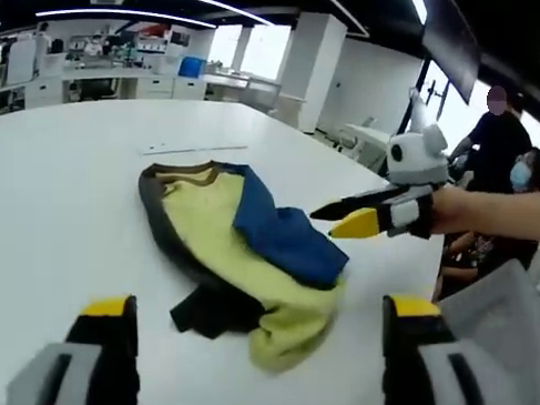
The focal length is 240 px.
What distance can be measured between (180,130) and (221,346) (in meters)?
0.597

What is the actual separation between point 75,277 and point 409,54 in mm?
5757

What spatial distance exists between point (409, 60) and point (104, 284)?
5.695m

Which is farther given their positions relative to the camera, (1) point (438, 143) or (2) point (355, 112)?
(2) point (355, 112)

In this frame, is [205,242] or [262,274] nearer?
[262,274]

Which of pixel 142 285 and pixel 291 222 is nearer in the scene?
pixel 142 285

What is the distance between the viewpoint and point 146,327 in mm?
169

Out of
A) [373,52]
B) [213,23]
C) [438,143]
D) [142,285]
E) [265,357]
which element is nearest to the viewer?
[265,357]

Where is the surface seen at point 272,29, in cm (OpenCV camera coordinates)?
(12.5, -463.1, 502.4)

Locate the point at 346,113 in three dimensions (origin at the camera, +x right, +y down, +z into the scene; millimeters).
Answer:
(1769, -2016, 4886)

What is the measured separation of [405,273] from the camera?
35.2 cm

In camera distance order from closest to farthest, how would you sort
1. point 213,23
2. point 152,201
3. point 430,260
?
point 152,201 < point 430,260 < point 213,23

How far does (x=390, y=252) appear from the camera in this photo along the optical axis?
39.6 centimetres

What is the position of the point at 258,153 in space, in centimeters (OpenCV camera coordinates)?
(-3.0, -13.2, 62.5)

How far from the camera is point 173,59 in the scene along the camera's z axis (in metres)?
2.026

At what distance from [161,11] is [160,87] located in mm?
5097

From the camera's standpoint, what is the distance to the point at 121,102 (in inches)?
29.93

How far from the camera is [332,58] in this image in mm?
4056

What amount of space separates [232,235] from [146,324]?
14.6 centimetres

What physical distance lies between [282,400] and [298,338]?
0.061 metres

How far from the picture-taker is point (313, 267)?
257 millimetres

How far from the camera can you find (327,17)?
3401mm

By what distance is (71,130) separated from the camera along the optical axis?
443 millimetres
